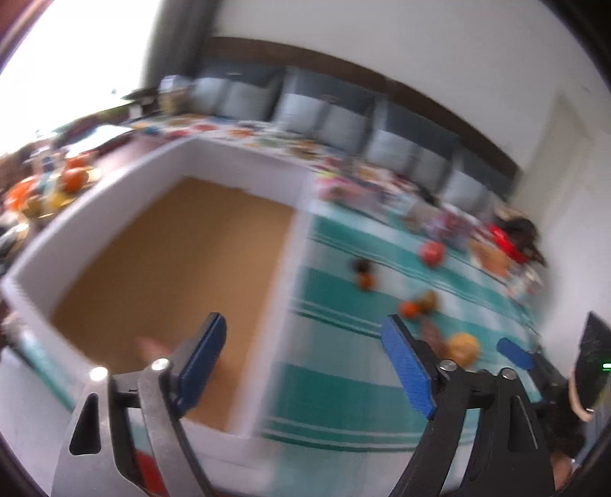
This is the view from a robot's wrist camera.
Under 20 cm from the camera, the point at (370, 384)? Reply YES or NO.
NO

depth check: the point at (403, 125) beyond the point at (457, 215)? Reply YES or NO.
YES

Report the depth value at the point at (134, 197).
32.0 cm

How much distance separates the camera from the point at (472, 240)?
68.8 cm

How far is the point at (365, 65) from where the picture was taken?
111.9 cm

